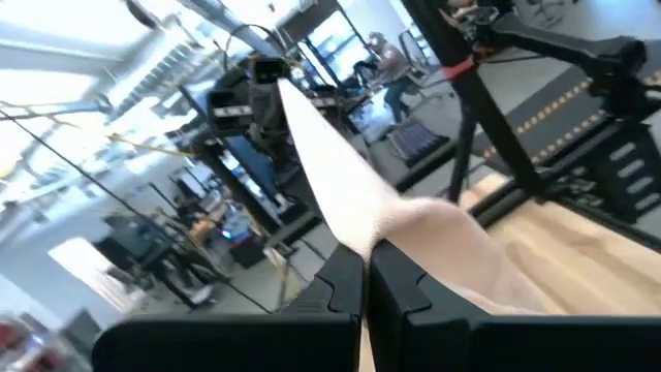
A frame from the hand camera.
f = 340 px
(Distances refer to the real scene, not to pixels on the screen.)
Q: If I drew a straight line from the spot at (621,268) to the spot at (434,283), how long would it be? Roughly is fine. Answer in a sentence.
A: Between the spot at (621,268) and the spot at (434,283), the distance is 547 millimetres.
Q: Out of the spot at (490,35) and the spot at (410,146), which one is the farther away? Answer in a sentence.
A: Seen from the camera, of the spot at (490,35) and the spot at (410,146) the further one is the spot at (410,146).
Q: camera to the spot at (326,277) distance pls
Roughly is fine. Answer in a sentence.
A: In camera coordinates, the spot at (326,277) has a depth of 71 millimetres.
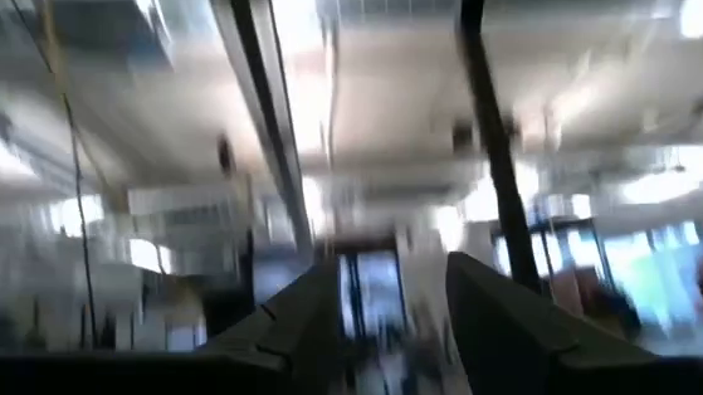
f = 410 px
Q: If I drew a straight line from the spot at (504,28) to the spot at (447,8), how long would it be? Roughly is fine. Answer in a sentence.
A: Between the spot at (504,28) and the spot at (447,8), the distance is 359 millimetres.
Q: Out of the spot at (325,274) and the spot at (199,27), which one is the farther away? Answer in a sentence.
A: Seen from the camera, of the spot at (325,274) and the spot at (199,27) the further one is the spot at (199,27).
Q: camera to the spot at (513,87) distance pls
Roughly is fine. Answer in a sentence.
A: In camera coordinates, the spot at (513,87) has a depth of 2400 millimetres.
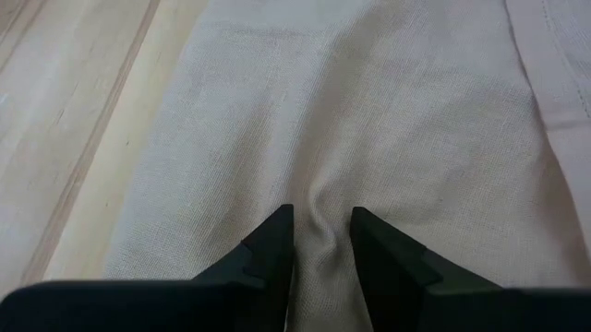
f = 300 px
Q: If I drew a straight line from the spot at (416,114) to the spot at (244,139), how long would it be? Roughly is fine. Answer in a sentence.
A: Between the spot at (416,114) and the spot at (244,139), the distance is 68 millimetres.
Q: Out of the spot at (244,139) and the spot at (38,161), which one is the farther away? Answer in a sentence.
A: Seen from the camera, of the spot at (244,139) and the spot at (38,161) the further one is the spot at (38,161).
Q: camera to the spot at (80,314) distance pls
Roughly is fine. Answer in a sentence.
A: In camera coordinates, the spot at (80,314) has a depth of 35 millimetres.
